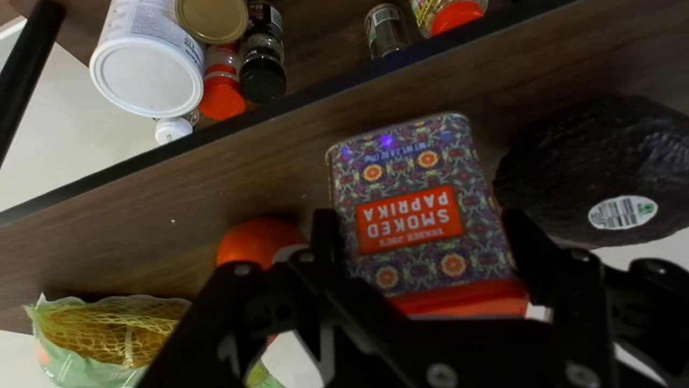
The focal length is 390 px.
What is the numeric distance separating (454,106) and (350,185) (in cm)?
7.4

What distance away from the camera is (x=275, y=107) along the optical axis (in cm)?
18.7

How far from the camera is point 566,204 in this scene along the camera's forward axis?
0.572 feet

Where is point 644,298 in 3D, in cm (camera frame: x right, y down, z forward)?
(8.4, 2.9, 11.1)

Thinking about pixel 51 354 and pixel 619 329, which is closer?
pixel 619 329

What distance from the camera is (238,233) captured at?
0.25 meters

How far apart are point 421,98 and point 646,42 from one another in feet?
0.33

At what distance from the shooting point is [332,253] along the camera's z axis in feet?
0.42

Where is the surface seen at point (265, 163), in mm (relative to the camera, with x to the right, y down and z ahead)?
(-44, -17, 212)

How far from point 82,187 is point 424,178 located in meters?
0.18

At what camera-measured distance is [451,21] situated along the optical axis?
39.0 cm

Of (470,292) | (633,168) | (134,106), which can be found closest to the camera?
(470,292)

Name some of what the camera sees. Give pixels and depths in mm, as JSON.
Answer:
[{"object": "dark wooden top shelf", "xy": [130, 227], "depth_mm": 247}, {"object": "white round lid", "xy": [152, 76], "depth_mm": 397}]

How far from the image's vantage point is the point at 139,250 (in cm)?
27.4

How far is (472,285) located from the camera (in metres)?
0.13

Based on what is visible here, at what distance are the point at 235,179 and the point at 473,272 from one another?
0.464 feet

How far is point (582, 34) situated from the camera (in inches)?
6.54

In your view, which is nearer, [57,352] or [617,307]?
[617,307]
